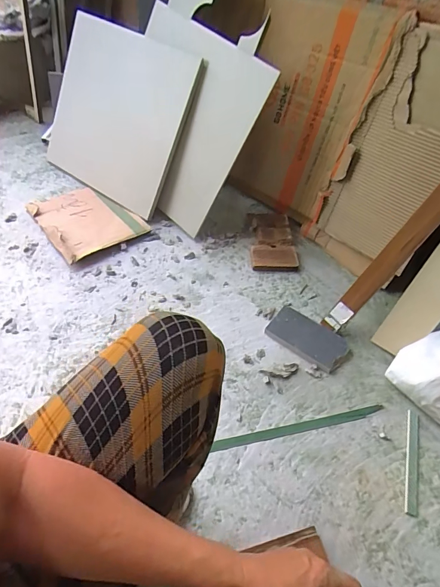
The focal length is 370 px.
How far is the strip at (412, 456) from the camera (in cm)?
70.6
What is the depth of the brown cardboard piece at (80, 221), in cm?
104.7
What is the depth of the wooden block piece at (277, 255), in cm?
100.1
